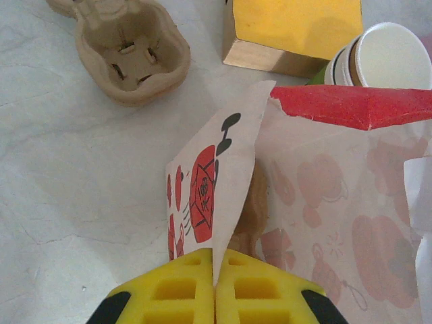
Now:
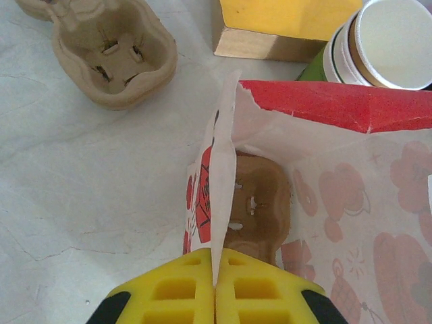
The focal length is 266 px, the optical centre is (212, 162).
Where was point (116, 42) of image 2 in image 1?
[132, 43]
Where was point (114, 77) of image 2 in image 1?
[128, 76]
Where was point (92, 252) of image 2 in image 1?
[92, 240]
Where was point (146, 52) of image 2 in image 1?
[161, 55]
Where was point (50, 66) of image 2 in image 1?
[67, 60]
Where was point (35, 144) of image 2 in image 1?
[47, 132]
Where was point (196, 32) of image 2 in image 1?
[207, 40]
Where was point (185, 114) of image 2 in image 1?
[192, 116]
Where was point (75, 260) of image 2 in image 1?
[76, 246]
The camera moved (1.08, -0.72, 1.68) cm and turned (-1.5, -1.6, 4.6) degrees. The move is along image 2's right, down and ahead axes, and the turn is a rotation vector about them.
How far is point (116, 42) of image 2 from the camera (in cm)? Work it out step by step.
Match in image 1: (132, 43)
Lens distortion: small
With the camera's turn undone = (132, 43) rotated by (1.5, 1.6, -4.6) degrees = (130, 42)
Disparity in x = 130 - 116 = 14 px
Pixels from centre = 130 - 212 = -82 px
Depth = (focal length * move right - pixels from centre * move ahead) / disparity = (266 * 1.08 - (-82) * 1.68) / 14 = (287.28 - (-137.76)) / 14 = 425.04 / 14 = 30.4 cm
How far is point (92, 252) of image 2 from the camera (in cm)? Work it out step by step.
Match in image 1: (92, 240)
Lens distortion: small
With the camera's turn undone = (92, 240) rotated by (1.5, 1.6, -4.6) degrees = (108, 241)
Disparity in x = 108 - 92 = 16 px
Pixels from centre = 108 - 212 = -104 px
Depth = (focal length * move right - pixels from centre * move ahead) / disparity = (266 * 1.08 - (-104) * 1.68) / 16 = (287.28 - (-174.72)) / 16 = 462 / 16 = 28.9 cm
